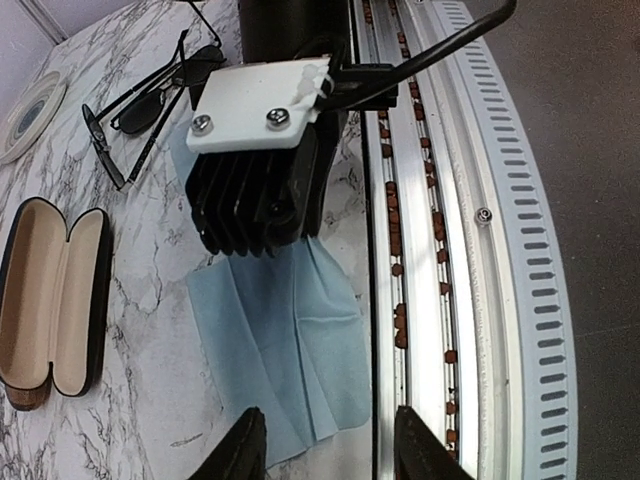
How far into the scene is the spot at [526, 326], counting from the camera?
It's about 7.0 in away.
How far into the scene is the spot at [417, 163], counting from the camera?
It's about 9.1 in away.
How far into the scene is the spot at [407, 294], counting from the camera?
It's about 7.9 in away.
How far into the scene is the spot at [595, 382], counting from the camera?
It's about 6.1 in away.
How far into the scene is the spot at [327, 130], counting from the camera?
It's about 5.8 in away.
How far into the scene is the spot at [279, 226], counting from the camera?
It's about 3.6 in away.
